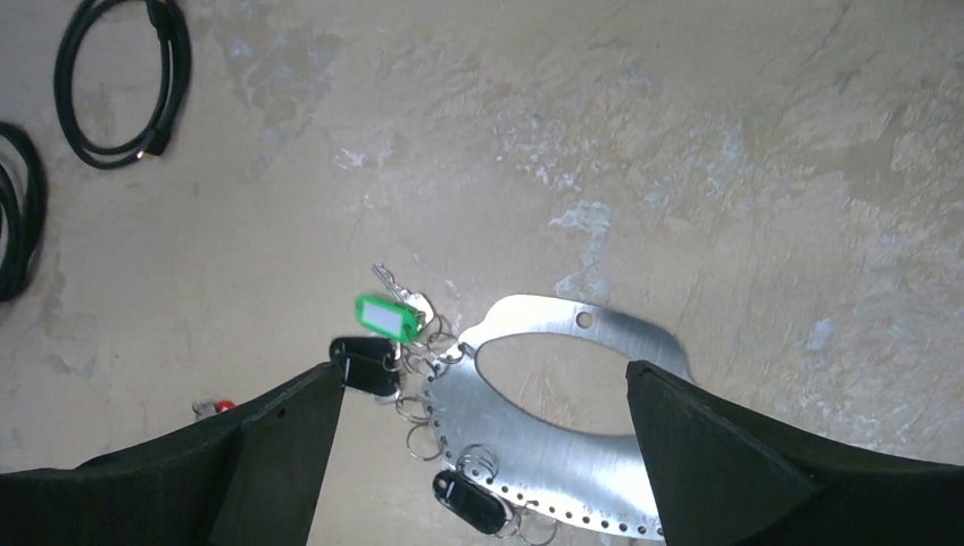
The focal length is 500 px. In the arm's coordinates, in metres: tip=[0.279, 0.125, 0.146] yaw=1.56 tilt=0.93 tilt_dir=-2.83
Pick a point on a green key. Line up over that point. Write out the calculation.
Green key: at (387, 317)
Spot straight below the gripper: (578, 338)
Offset right in the picture ≈ -0.116 m
Offset up in the picture ≈ 0.010 m
Picture right, in the arm's axes = (cos(yaw), sin(yaw)) = (cos(1.56), sin(1.56)) = (0.011, 1.000)
Picture up, in the arm's axes = (-sin(yaw), cos(yaw)) = (-1.000, 0.011)
Move = offset right * picture right + offset up * picture up = -0.116 * (0.011, 1.000) + 0.010 * (-1.000, 0.011) = (-0.011, -0.116) m
New position = tip + move = (0.279, 0.125) + (-0.011, -0.116) = (0.268, 0.009) m
Length of the move = sqrt((-0.011)^2 + (-0.116)^2) = 0.117 m
Lined up before moving (within 0.02 m)? 0.117 >= 0.02, so no
